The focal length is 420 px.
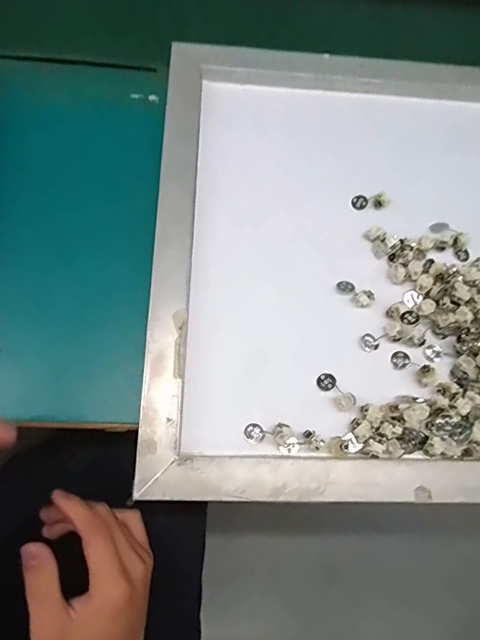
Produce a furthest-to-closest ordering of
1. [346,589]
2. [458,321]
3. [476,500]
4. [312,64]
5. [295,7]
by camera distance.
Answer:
[346,589] → [295,7] → [312,64] → [458,321] → [476,500]

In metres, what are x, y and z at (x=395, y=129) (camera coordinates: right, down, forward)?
(0.162, -0.199, 0.439)

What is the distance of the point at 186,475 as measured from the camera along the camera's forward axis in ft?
0.98

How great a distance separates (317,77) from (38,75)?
0.28m

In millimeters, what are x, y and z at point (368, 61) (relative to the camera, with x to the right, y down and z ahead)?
(130, -261, 427)

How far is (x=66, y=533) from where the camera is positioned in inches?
13.71

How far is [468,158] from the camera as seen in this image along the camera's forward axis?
1.439 ft

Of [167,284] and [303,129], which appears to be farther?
[303,129]

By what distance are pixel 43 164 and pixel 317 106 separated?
0.28m

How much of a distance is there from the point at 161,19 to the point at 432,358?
463 millimetres

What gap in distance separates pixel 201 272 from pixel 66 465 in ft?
1.03

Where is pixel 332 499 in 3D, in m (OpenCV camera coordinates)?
(0.066, 0.128, 0.300)

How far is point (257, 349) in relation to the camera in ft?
1.29

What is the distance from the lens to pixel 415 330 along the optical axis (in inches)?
13.72

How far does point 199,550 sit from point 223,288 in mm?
320

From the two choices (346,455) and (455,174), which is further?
(455,174)

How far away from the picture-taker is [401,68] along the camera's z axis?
432 mm

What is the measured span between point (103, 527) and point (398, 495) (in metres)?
0.22

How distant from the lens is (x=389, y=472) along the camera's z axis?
308mm

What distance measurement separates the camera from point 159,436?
12.00 inches

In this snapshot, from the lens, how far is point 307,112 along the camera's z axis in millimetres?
424

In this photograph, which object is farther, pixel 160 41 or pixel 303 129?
pixel 160 41

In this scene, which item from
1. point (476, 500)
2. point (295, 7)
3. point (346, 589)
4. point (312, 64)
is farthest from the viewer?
point (346, 589)
